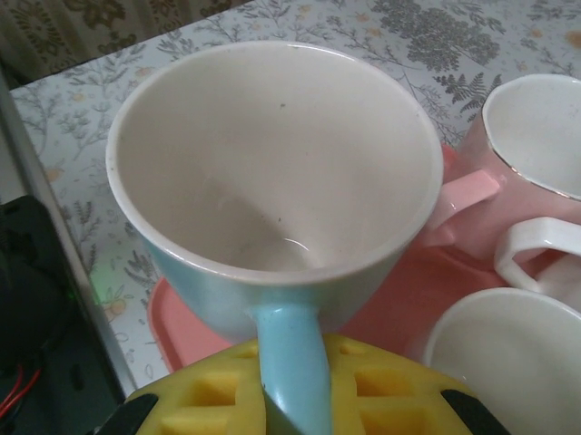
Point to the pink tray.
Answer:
(398, 304)

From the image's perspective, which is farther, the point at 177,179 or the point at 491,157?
the point at 491,157

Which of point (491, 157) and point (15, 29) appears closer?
point (491, 157)

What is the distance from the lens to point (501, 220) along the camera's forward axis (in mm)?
180

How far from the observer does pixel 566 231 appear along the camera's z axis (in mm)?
157

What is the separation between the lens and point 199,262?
0.068 meters

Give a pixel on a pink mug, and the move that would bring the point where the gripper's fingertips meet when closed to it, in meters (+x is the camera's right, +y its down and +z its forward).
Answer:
[536, 127], offset (0.140, -0.088, 0.110)

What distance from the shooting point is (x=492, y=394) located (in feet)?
0.540

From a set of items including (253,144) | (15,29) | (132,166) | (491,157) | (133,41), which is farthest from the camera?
(133,41)

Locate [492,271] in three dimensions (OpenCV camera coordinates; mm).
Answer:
(139, 38, 246)

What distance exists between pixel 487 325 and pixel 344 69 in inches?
4.78

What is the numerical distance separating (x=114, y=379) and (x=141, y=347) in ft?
0.075

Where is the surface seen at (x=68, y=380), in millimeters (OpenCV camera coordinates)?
(-136, 99, 213)

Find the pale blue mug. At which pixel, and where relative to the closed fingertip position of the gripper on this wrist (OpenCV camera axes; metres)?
[272,172], offset (-0.010, -0.054, 0.052)

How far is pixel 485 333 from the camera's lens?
0.154 metres

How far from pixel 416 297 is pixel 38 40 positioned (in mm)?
476

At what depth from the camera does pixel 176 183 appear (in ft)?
0.381

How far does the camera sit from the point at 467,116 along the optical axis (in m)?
0.334

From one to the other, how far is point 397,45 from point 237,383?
406 millimetres

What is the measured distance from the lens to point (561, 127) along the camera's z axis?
199 mm
